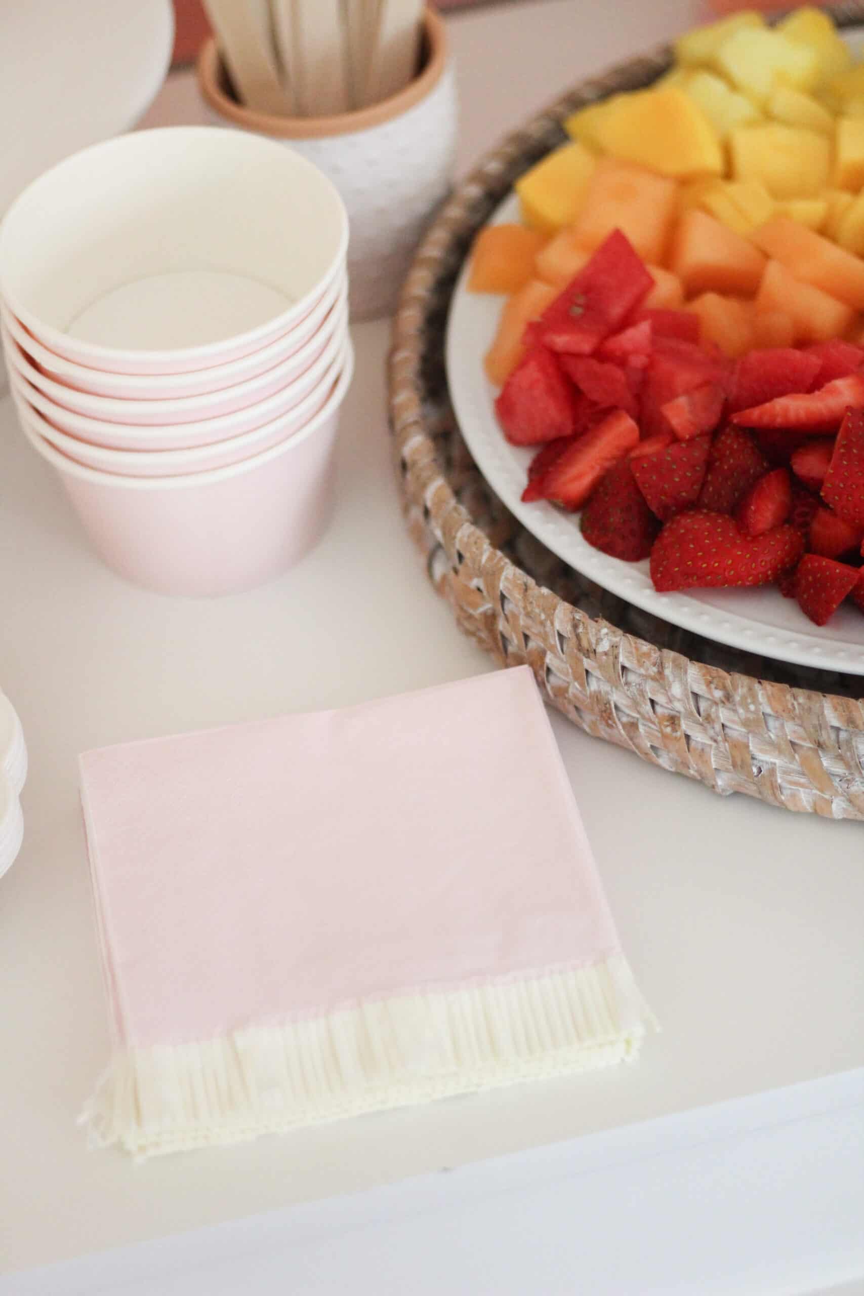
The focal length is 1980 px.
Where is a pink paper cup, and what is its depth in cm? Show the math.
Position in the image: (186, 456)
Endpoints: (25, 428), (323, 407)
Size in pixels = √((323 - 25)² + (428 - 407)²) = 299 px
Actual size ≈ 8.3 cm
Depth = focal length · actual size / size in pixels = 1980 · 8.3 / 299 = 55.0 cm
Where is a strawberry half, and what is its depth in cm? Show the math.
Position in the image: (719, 554)
Endpoints: (652, 555), (802, 551)
Size in pixels = √((802 - 652)² + (555 - 551)²) = 150 px
Actual size ≈ 4.1 cm
Depth = focal length · actual size / size in pixels = 1980 · 4.1 / 150 = 54.1 cm
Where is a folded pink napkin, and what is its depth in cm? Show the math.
Position in the image: (345, 917)
Endpoints: (104, 967), (593, 866)
Size in pixels = √((593 - 104)² + (967 - 866)²) = 499 px
Actual size ≈ 12.9 cm
Depth = focal length · actual size / size in pixels = 1980 · 12.9 / 499 = 51.2 cm
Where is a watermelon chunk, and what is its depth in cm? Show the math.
Position in the image: (596, 298)
Endpoints: (553, 350), (635, 253)
Size in pixels = √((635 - 553)² + (350 - 253)²) = 127 px
Actual size ≈ 3.8 cm
Depth = focal length · actual size / size in pixels = 1980 · 3.8 / 127 = 59.2 cm
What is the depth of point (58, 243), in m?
0.58
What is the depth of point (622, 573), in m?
0.56
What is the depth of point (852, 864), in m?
0.54
